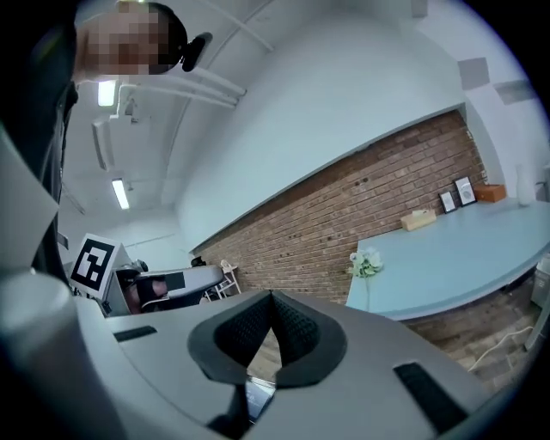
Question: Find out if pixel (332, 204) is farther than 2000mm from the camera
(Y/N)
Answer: N

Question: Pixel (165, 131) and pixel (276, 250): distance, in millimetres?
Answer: It comes to 2590mm.

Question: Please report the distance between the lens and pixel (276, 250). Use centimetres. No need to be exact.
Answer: 155cm from the camera.

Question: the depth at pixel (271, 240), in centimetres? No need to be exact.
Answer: The depth is 157cm.

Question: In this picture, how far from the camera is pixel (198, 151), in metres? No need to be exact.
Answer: 2.06m.

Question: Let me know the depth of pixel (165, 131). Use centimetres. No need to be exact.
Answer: It's roughly 148cm from the lens.

